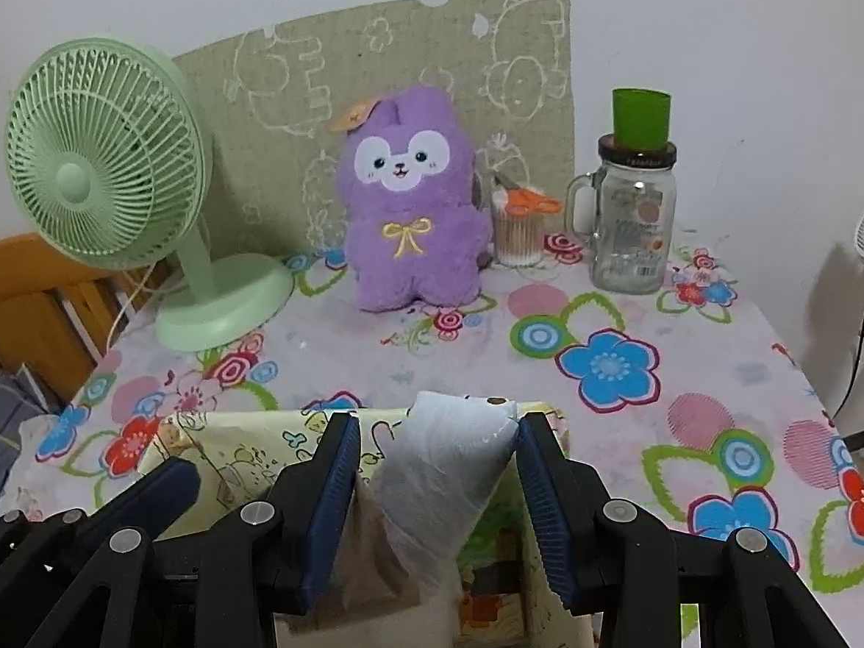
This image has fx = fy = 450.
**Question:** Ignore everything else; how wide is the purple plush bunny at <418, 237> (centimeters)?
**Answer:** 11.8cm

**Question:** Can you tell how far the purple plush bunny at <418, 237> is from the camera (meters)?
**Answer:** 0.394m

